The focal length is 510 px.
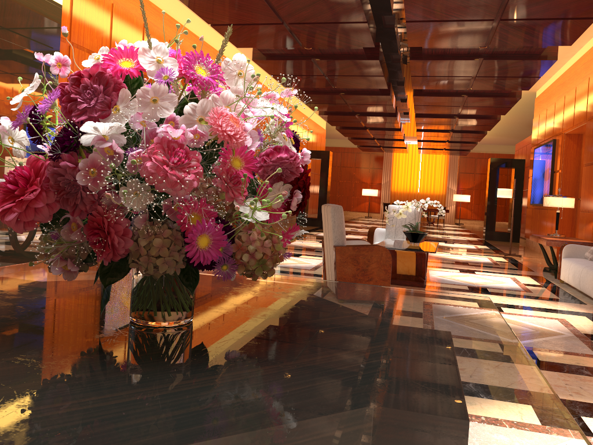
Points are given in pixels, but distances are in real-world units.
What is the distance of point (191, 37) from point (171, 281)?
883 centimetres

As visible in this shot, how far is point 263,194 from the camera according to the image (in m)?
1.08

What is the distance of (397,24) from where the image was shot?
914 centimetres

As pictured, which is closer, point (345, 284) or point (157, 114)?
point (157, 114)

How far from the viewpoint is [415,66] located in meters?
8.52

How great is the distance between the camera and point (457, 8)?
5890 mm

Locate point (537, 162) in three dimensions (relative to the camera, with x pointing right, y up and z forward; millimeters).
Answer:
(5908, 965, 12569)

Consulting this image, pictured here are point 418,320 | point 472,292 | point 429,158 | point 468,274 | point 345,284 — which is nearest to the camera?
point 418,320

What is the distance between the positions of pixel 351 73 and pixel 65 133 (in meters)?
8.75

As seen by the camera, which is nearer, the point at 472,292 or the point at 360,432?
the point at 360,432

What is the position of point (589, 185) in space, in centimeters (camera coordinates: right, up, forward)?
(495, 28, 866)

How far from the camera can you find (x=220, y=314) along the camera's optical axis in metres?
1.25

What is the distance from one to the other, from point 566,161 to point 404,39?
4.23 m

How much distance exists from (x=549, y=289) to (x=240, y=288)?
6.31m

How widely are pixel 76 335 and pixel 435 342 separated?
0.75 metres

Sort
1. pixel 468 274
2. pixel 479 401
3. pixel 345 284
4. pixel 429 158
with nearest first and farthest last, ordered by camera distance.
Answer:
pixel 479 401
pixel 345 284
pixel 468 274
pixel 429 158

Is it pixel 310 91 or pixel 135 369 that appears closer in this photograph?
pixel 135 369

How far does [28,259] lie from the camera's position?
18.4ft

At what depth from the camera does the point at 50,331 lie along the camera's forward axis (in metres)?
1.03

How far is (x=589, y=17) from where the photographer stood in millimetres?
5881

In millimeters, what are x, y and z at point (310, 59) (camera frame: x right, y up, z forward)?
(227, 2378, 8564)

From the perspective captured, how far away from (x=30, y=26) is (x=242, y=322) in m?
5.45

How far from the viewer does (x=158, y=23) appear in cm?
808
